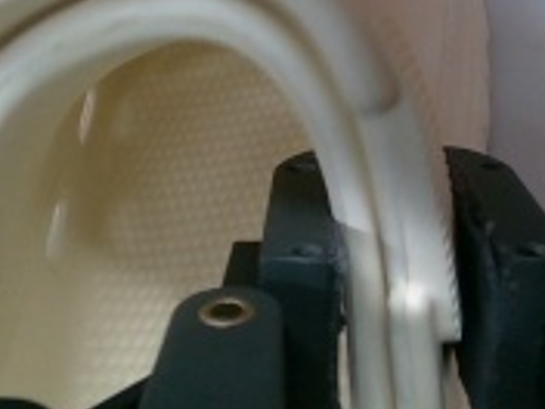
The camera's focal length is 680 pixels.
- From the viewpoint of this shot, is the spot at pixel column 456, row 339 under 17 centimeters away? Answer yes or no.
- Yes.
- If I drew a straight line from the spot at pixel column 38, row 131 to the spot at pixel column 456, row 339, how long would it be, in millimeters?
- Around 78 millimeters.
